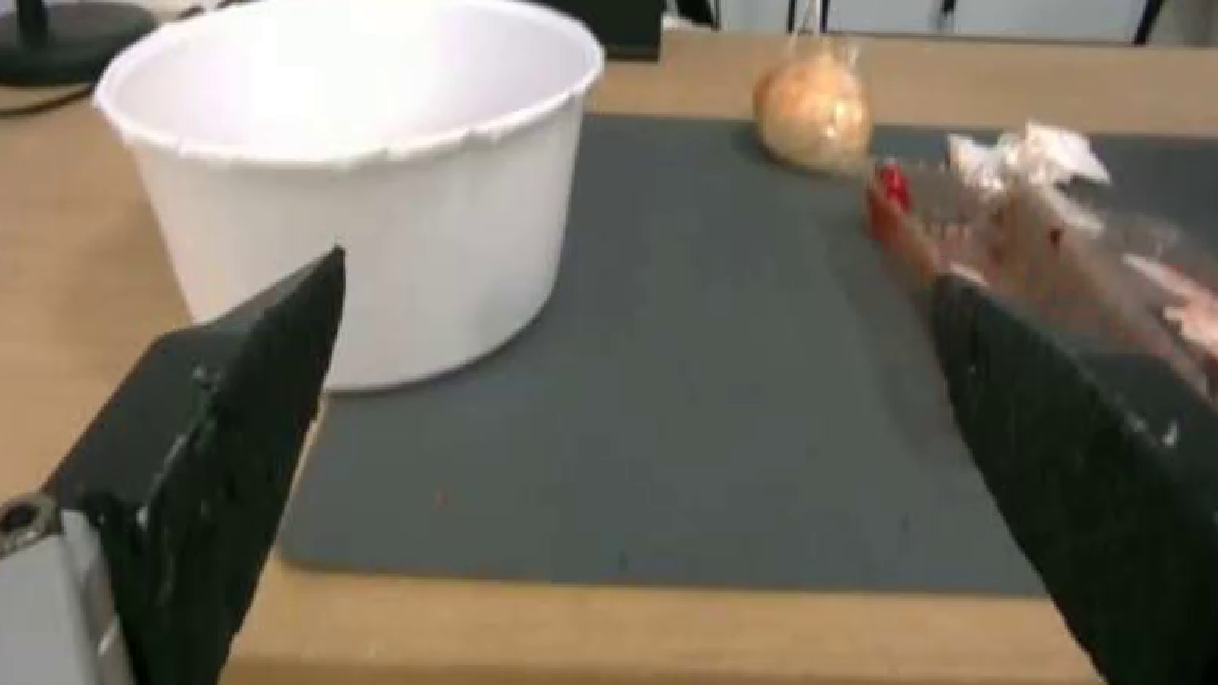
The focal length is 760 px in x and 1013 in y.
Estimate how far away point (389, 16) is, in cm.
45.7
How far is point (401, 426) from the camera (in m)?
0.318
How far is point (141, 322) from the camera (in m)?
0.372
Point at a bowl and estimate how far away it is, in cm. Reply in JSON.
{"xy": [357, 155], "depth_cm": 27.3}
